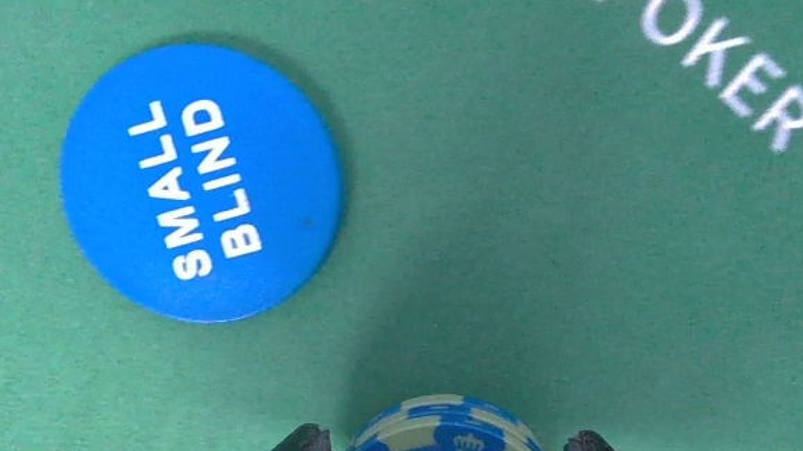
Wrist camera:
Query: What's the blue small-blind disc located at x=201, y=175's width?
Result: 1.9 inches.
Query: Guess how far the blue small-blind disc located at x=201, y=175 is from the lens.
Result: 3.7 inches.
